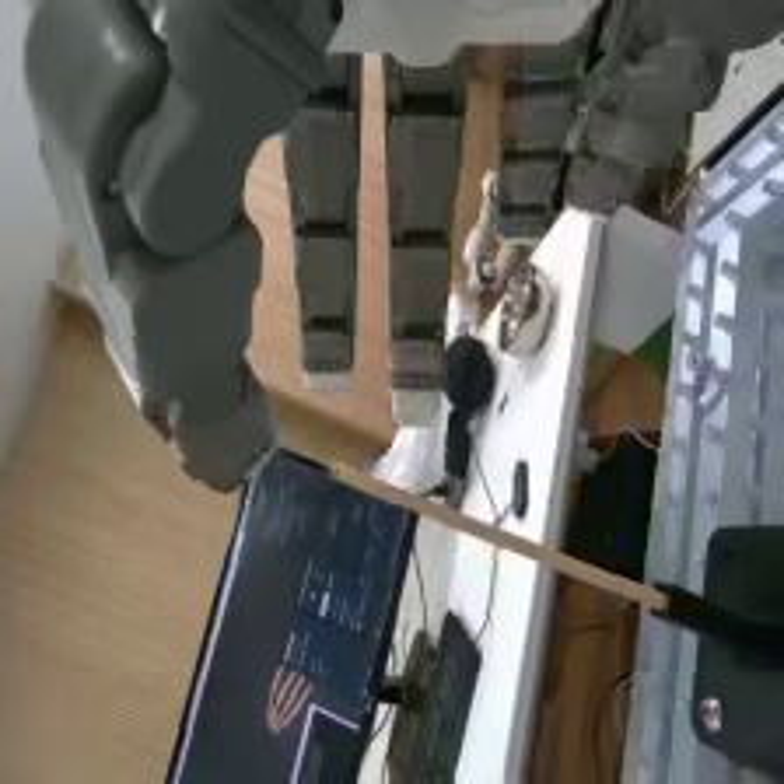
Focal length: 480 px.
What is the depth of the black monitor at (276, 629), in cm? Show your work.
Physical size ≈ 32.9 cm
Edges: (211, 613), (387, 657)
Size in the image = sqrt((387 - 211)^2 + (657 - 613)^2) = 181 px
Depth = focal length * physical size / size in the image = 480 * 32.9 / 181 = 87.2 cm
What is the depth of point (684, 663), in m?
0.25
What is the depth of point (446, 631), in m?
0.77
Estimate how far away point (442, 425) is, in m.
1.04
